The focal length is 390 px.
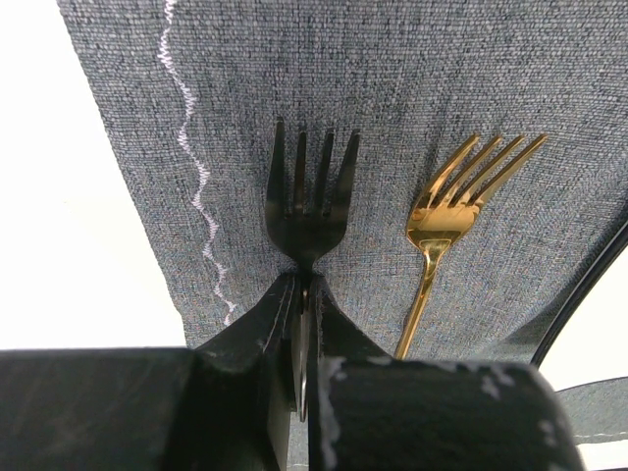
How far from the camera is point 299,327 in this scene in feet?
0.344

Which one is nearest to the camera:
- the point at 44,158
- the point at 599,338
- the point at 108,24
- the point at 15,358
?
the point at 15,358

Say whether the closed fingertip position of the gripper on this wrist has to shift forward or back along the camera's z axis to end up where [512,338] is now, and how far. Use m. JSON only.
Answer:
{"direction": "forward", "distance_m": 0.043}

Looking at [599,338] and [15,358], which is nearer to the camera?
[15,358]

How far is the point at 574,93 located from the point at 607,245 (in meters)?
0.066

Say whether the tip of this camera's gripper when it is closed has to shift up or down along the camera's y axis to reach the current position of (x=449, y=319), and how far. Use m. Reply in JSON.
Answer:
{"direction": "down", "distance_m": 0.021}

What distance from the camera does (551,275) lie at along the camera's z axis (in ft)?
0.515

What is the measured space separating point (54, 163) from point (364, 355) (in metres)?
0.097

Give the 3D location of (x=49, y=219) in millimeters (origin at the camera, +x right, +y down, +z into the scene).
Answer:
(-83, -6, 117)

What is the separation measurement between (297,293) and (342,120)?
0.054m

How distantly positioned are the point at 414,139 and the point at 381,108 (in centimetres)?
1.4

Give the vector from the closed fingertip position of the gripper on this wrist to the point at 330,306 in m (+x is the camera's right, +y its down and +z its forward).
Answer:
(0.008, 0.002, -0.044)

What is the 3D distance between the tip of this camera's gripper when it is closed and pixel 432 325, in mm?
70

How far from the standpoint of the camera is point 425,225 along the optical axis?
128 millimetres

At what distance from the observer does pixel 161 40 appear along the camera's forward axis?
0.085 meters

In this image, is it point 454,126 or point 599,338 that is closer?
point 454,126

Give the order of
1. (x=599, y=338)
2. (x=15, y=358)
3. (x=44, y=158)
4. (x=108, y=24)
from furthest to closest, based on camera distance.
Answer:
(x=599, y=338) > (x=44, y=158) > (x=108, y=24) > (x=15, y=358)

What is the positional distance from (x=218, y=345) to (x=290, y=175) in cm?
5.4

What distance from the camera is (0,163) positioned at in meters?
0.103

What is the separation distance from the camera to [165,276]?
140mm

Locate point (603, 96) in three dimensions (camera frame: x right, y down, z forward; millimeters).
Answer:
(77, -39, 103)

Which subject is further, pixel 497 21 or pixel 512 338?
pixel 512 338

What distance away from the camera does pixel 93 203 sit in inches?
4.51

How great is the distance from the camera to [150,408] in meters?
0.031

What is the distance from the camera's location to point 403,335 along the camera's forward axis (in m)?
0.180

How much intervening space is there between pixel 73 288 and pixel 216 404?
12.7cm

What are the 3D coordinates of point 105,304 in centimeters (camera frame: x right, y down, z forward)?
(-8.3, 2.6, 14.9)
